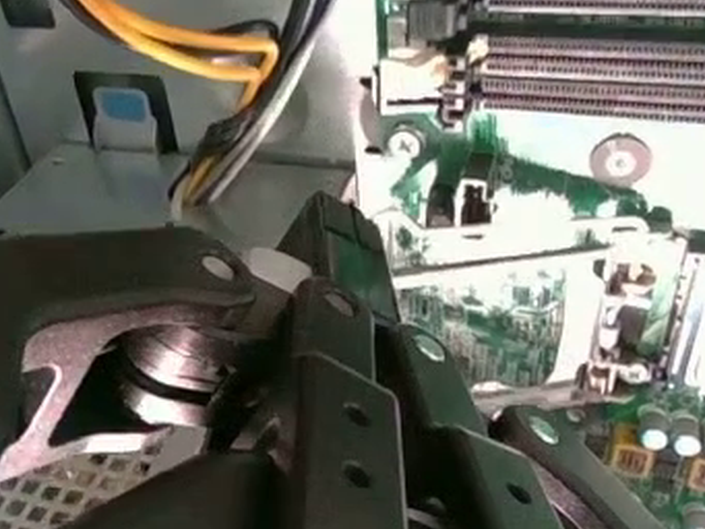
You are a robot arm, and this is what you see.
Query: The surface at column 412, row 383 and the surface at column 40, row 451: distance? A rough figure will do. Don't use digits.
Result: Five centimetres
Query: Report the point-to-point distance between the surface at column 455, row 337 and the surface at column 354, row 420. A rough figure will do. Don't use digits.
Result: Eleven centimetres
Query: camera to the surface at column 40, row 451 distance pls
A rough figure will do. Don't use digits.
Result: Nine centimetres
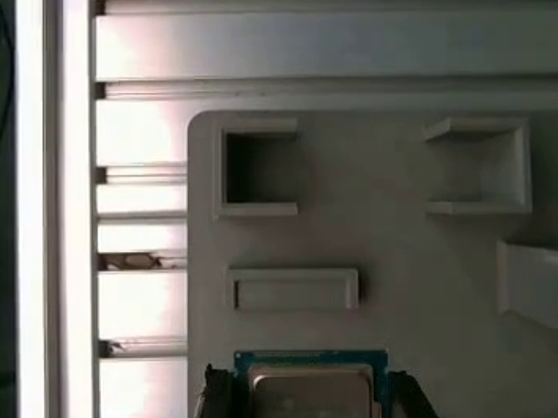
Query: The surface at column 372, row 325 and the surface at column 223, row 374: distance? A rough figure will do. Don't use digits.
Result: Fifteen centimetres
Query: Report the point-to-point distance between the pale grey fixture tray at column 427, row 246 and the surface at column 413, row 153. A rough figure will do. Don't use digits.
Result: Four centimetres
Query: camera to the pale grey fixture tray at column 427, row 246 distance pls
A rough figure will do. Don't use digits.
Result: Twenty-nine centimetres
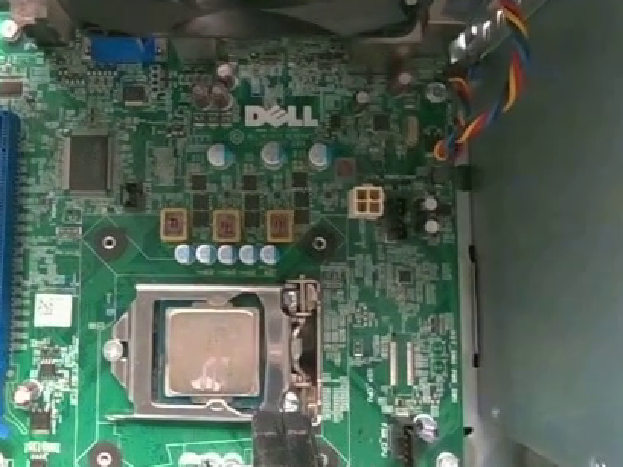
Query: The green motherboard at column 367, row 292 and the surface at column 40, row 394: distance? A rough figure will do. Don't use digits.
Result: Eleven centimetres
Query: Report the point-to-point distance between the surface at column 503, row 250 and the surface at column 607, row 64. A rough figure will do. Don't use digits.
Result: Seven centimetres
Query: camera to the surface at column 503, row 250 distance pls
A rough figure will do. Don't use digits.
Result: Twenty centimetres
